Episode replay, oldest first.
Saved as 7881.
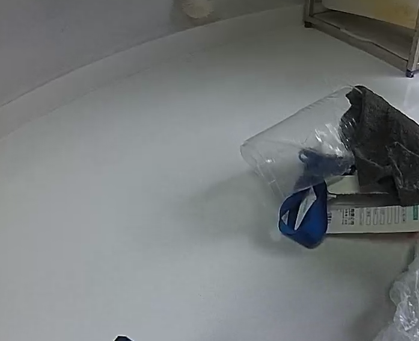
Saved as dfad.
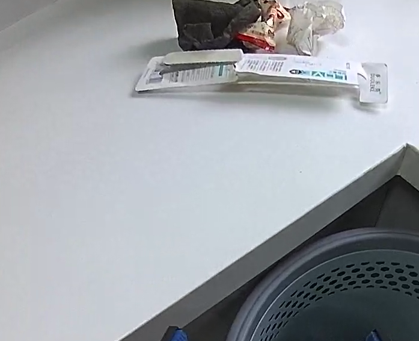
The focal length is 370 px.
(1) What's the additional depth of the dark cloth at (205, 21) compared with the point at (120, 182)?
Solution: Roughly 9 centimeters.
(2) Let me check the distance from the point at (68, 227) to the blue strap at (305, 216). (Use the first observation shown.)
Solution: Just about 19 centimeters.
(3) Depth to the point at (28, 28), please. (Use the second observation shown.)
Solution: The depth is 57 centimeters.
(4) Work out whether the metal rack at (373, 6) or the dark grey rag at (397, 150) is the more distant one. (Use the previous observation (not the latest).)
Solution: The metal rack, it's more distant.
